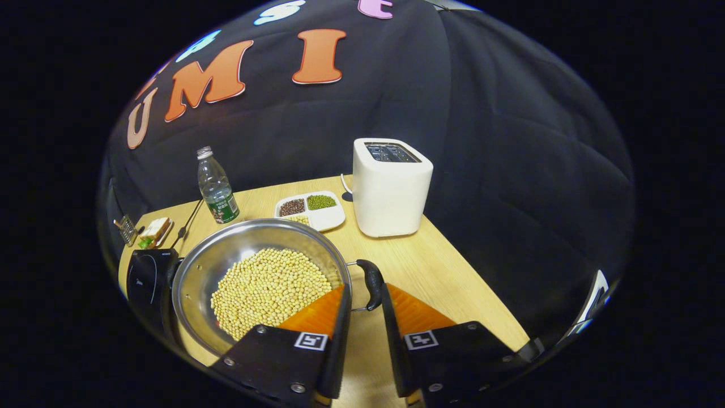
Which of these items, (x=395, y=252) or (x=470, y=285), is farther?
(x=395, y=252)

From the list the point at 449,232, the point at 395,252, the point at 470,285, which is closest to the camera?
the point at 470,285

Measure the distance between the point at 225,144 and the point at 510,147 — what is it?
94.2 centimetres

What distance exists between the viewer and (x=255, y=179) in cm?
56.9

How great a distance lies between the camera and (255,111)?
0.425 meters

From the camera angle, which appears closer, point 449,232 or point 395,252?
point 395,252

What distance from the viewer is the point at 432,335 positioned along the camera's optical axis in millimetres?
61

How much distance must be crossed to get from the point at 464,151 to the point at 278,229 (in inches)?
26.11

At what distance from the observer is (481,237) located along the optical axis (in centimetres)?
59.6

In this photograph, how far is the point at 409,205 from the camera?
0.987 ft

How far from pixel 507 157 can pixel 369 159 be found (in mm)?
508

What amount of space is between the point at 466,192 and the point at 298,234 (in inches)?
24.73

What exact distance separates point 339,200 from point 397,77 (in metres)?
0.554

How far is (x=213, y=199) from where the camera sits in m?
0.242

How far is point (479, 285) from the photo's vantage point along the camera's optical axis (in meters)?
0.233

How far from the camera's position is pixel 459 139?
577 mm

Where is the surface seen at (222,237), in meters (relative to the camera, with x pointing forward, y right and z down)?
(0.213, -0.215, 0.051)

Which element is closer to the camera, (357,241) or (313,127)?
(357,241)

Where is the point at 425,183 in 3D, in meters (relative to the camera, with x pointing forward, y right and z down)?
(0.282, 0.101, -0.046)

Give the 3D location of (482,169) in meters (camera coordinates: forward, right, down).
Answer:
(0.536, 0.426, -0.158)

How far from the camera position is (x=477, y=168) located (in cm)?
55.5

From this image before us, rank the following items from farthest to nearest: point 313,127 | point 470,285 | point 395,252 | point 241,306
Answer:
point 313,127
point 395,252
point 470,285
point 241,306

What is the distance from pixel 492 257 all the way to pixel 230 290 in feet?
2.603
